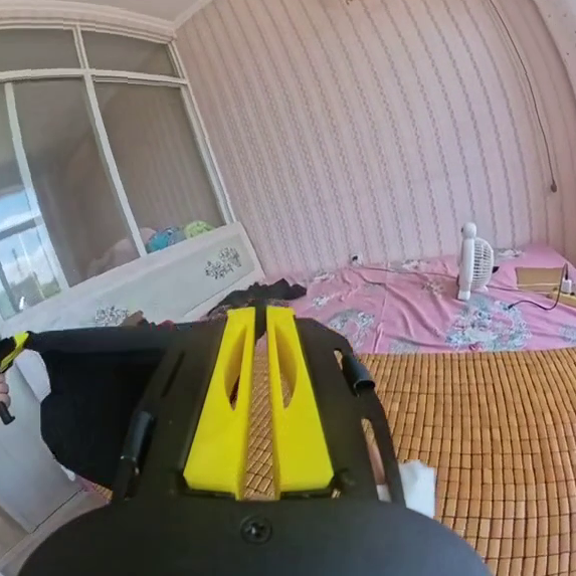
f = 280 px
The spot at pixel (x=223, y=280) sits 199.5 centimeters from the camera.
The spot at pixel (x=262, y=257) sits 236.6 centimeters from the camera.
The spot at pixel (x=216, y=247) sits 200.8 centimeters from the camera.
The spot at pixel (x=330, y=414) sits 7.1 centimeters from the camera.
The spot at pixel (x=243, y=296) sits 168.2 centimeters from the camera.
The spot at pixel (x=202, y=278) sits 183.9 centimeters from the camera.
